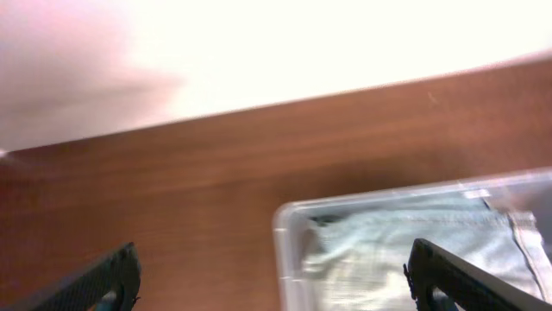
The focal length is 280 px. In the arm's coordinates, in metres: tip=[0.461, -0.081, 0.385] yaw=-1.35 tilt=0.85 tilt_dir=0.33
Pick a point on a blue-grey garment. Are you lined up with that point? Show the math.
Blue-grey garment: at (359, 251)
Going straight down, the gripper lands at: (304, 266)
Error right in the image ≈ 0.074 m
Error up in the image ≈ 0.018 m
Image right, in the arm's axes = (cos(yaw), sin(yaw)) = (cos(-1.35), sin(-1.35)) = (0.219, -0.976)
Image up, in the arm's axes = (-sin(yaw), cos(yaw)) = (0.976, 0.219)
Move = error right × image right + error up × image up = 0.074 × (0.219, -0.976) + 0.018 × (0.976, 0.219) = (0.034, -0.068) m
New position = tip + move = (0.461, -0.081) + (0.034, -0.068) = (0.495, -0.149) m
Distance to move = √(0.034² + (-0.068)²) = 0.076 m
Lined up (within 0.02 m)? 0.076 ≥ 0.02, so no
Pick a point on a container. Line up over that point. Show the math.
Container: at (516, 191)
Going straight down, the gripper lands at: (304, 266)
Error right in the image ≈ 0.281 m
Error up in the image ≈ 0.093 m
Image right, in the arm's axes = (cos(yaw), sin(yaw)) = (cos(-1.35), sin(-1.35)) = (0.219, -0.976)
Image up, in the arm's axes = (-sin(yaw), cos(yaw)) = (0.976, 0.219)
Move = error right × image right + error up × image up = 0.281 × (0.219, -0.976) + 0.093 × (0.976, 0.219) = (0.152, -0.254) m
New position = tip + move = (0.461, -0.081) + (0.152, -0.254) = (0.613, -0.335) m
Distance to move = √(0.152² + (-0.254)²) = 0.296 m
Lined up before the move (within 0.02 m)? 0.296 ≥ 0.02, so no
